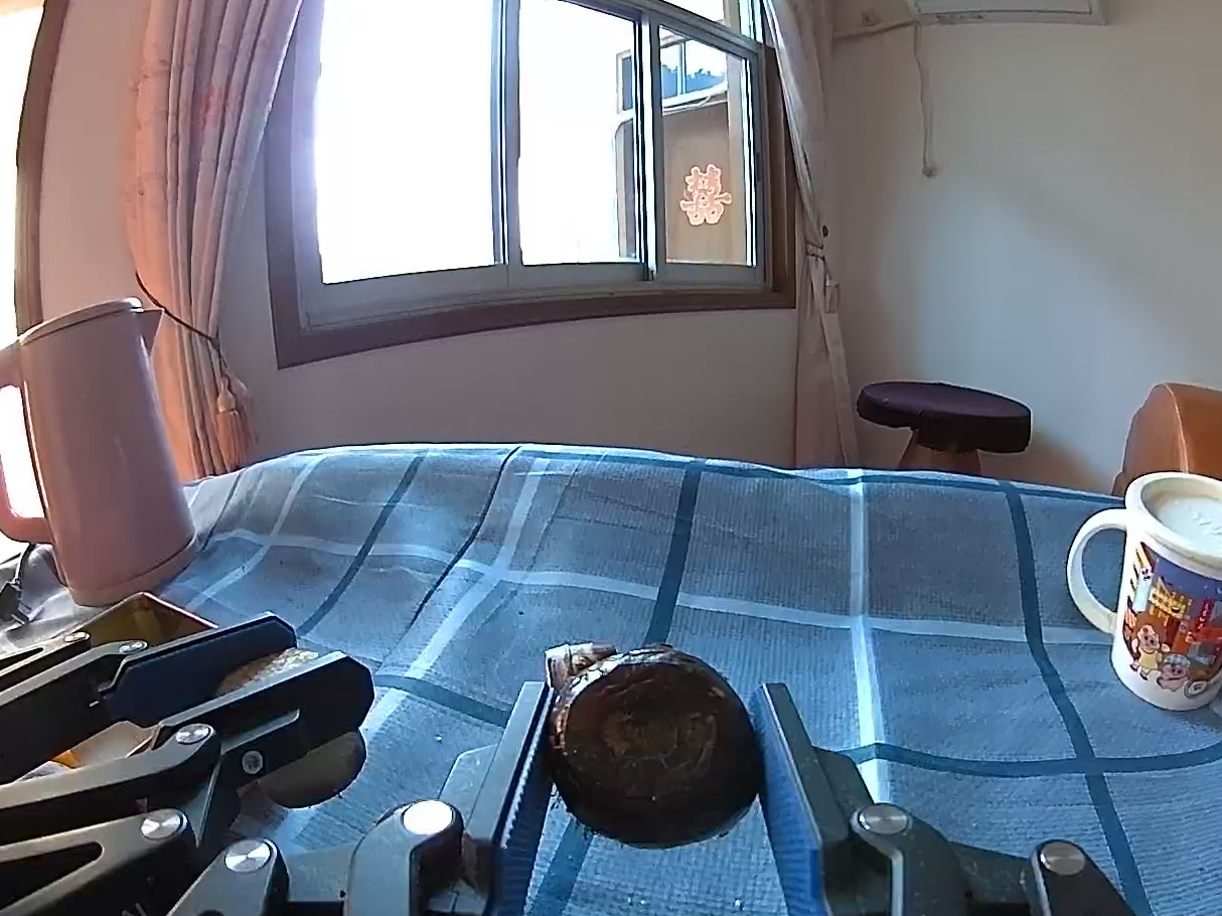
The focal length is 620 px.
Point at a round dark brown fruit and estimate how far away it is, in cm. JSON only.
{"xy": [650, 738], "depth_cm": 10.3}
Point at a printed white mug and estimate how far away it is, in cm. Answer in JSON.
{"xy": [1159, 647], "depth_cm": 22.0}
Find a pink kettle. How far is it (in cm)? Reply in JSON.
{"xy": [119, 529], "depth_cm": 35.2}
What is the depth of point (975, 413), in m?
1.718
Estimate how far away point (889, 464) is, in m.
2.245
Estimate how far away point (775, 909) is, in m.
0.167
